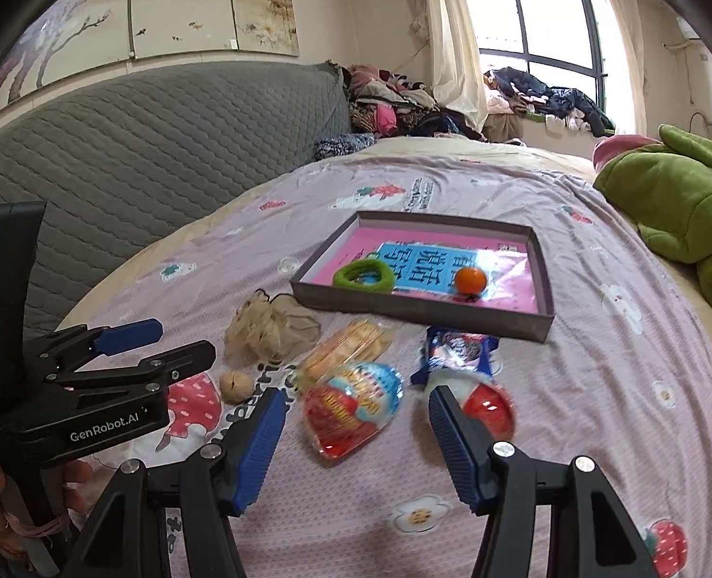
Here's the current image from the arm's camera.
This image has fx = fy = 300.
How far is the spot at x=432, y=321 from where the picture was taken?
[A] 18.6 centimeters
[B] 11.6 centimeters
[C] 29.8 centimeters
[C]
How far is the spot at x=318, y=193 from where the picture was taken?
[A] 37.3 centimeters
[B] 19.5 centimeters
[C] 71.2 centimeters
[C]
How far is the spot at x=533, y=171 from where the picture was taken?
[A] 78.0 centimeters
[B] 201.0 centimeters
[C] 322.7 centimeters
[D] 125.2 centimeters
[A]
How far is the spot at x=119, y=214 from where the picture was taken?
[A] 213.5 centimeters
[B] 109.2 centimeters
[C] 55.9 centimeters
[C]
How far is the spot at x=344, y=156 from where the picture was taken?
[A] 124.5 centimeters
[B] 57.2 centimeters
[A]
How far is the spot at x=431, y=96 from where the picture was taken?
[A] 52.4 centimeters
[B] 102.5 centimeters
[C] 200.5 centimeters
[C]
